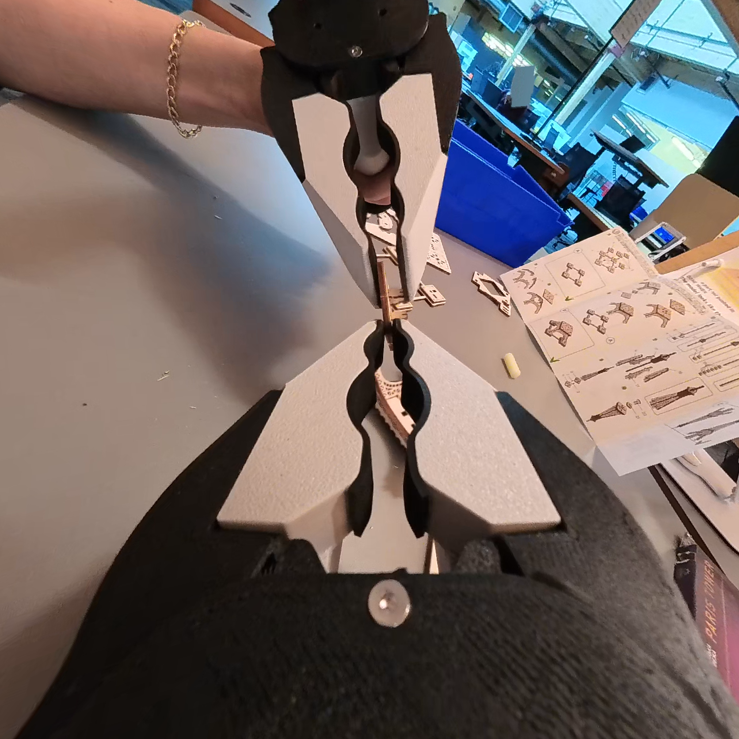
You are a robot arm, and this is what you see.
Operator: Roughly how much farther back than the surface at (417, 346) is the surface at (135, 268)? I need it in inches. Just the number.
Robot: 3.6
Operator: Roughly how much farther back than the surface at (314, 723) is the surface at (55, 375)? I need it in inches. Just the number.
Robot: 4.4
Operator: Roughly how much farther back than the surface at (357, 220) is the surface at (220, 77)? I need it in inches. Just the number.
Robot: 3.0
Operator: Roughly how far is the surface at (220, 77) from the surface at (357, 220) in the actual scene? I need it in inches. Just the number.
Robot: 6.7
Operator: Determine the distance from the surface at (417, 346) to the surface at (55, 375). I need it in inches. Just the number.
Robot: 5.9
Operator: At what distance from the camera does the surface at (152, 529) appear? I need it in inches. Just the number.
Robot: 2.6
Operator: What distance separates the surface at (152, 529) from the surface at (314, 723)? I need it in inches. Just the number.
Robot: 1.6
